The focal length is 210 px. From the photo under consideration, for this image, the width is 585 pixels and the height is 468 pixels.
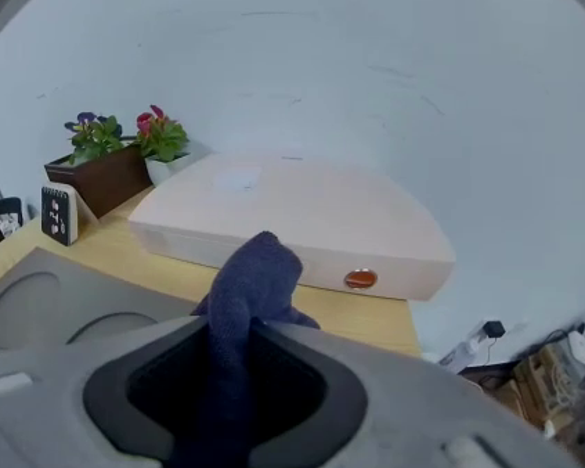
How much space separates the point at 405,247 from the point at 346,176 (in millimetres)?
160

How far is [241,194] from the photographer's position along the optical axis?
0.744 ft

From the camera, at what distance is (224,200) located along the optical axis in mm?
214

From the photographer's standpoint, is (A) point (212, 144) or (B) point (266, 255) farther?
(A) point (212, 144)

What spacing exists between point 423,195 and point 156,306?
0.463 meters

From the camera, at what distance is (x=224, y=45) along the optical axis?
26.0cm

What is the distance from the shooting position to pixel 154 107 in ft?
0.835

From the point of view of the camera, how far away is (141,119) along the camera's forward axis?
0.267 meters

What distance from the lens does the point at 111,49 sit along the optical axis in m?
0.231

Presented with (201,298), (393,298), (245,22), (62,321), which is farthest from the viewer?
(245,22)

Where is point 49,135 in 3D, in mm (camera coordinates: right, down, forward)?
(-754, -316, 327)

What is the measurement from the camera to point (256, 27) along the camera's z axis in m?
0.246

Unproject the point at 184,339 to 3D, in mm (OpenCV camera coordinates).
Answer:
(-42, 45, 74)

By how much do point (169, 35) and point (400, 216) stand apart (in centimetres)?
47.2

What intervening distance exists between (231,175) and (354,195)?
0.161 m

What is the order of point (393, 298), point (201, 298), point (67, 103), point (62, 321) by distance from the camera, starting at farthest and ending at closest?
point (67, 103)
point (393, 298)
point (201, 298)
point (62, 321)

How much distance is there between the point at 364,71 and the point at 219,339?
395 millimetres

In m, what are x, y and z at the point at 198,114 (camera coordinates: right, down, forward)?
(-0.168, -0.230, 0.329)

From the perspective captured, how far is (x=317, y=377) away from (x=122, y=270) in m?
0.233

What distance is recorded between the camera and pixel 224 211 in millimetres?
198

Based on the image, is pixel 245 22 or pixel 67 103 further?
pixel 67 103

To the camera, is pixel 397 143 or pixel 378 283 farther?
pixel 397 143

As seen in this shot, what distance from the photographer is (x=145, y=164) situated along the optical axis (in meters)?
0.323
